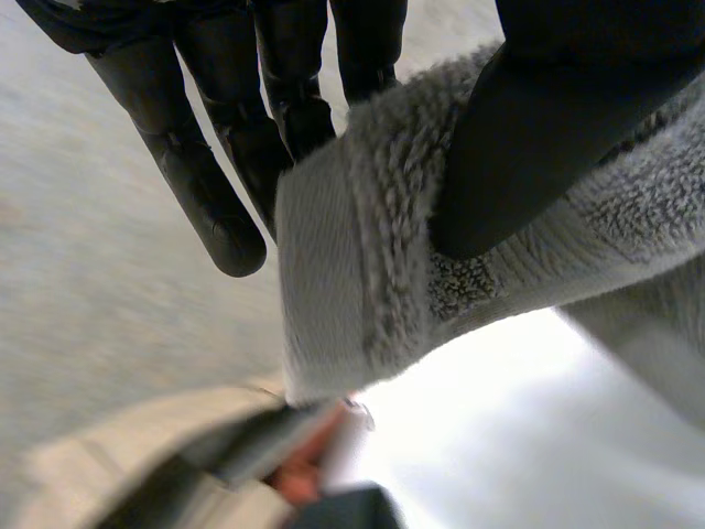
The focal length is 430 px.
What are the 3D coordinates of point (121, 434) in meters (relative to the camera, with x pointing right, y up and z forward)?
(-0.140, -0.101, 0.259)

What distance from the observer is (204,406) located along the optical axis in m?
0.292

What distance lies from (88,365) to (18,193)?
218mm

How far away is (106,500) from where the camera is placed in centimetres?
22.2

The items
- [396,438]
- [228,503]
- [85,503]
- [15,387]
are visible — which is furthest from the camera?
[15,387]

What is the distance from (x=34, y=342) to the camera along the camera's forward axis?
501mm

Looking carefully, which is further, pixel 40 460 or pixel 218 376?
pixel 218 376

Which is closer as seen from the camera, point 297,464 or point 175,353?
point 297,464

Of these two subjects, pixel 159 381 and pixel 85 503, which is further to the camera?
pixel 159 381

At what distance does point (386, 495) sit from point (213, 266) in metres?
0.406

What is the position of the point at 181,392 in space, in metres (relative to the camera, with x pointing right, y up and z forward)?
(-0.222, -0.160, 0.554)

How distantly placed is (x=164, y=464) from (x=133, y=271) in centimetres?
32.0

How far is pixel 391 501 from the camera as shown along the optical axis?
27.7 cm

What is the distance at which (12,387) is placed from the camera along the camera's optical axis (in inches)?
19.34

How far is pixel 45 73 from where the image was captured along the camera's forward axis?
1.702ft

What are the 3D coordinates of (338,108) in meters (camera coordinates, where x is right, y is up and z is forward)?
(-0.023, 0.243, 0.656)

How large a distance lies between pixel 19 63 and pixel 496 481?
0.656 m

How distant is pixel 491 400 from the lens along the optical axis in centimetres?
26.6

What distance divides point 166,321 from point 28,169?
240 millimetres

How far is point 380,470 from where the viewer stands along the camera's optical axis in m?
0.308

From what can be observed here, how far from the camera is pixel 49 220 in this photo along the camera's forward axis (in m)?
0.512

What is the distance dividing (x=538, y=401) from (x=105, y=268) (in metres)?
0.508

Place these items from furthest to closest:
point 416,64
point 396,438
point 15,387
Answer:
point 416,64
point 15,387
point 396,438
